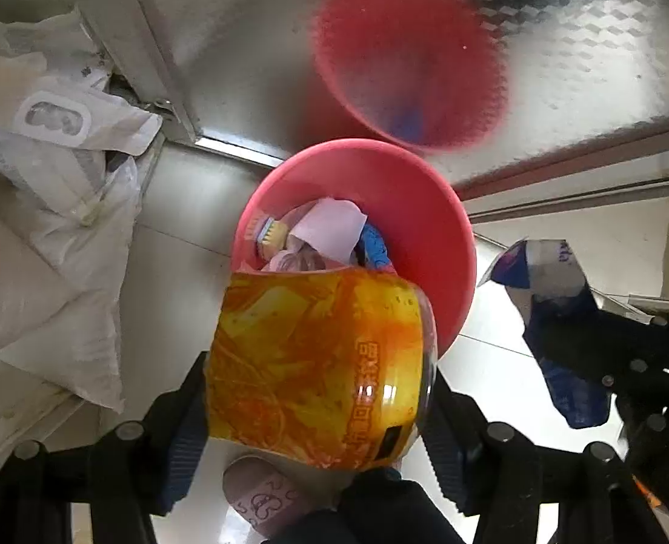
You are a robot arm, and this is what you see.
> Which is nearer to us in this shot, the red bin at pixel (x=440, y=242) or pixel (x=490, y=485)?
Pixel (x=490, y=485).
